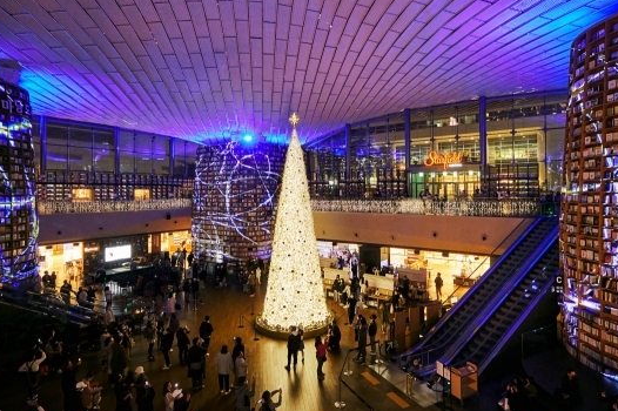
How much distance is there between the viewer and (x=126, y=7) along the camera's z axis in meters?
7.42

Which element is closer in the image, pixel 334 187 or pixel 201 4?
pixel 201 4

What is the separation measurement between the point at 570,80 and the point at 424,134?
968cm

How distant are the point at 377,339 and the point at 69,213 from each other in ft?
47.5

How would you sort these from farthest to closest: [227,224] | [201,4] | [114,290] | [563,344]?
[227,224] → [114,290] → [563,344] → [201,4]

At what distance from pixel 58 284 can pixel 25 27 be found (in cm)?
1275

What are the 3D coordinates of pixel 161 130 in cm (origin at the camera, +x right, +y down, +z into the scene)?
(-777, -397, 2095)

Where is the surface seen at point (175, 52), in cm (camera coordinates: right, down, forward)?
(-325, -375, 958)

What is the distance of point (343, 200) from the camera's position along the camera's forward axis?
60.9 ft

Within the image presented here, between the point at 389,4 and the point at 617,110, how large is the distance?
4974mm

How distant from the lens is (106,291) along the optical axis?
514 inches

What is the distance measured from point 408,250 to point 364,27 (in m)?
11.6

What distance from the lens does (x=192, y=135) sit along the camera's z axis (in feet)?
70.0

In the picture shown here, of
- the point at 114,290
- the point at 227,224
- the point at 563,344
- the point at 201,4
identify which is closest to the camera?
the point at 201,4

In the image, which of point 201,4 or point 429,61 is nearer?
point 201,4

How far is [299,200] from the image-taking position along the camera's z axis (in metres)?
10.9

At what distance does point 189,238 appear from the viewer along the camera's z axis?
25.8 metres

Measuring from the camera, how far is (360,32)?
8518mm

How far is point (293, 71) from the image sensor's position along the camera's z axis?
430 inches

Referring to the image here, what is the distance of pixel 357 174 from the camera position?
21532mm

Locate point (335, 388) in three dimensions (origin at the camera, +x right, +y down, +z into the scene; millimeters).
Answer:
(532, 3587, 7889)

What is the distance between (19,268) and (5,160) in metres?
3.30

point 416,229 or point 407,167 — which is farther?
point 407,167
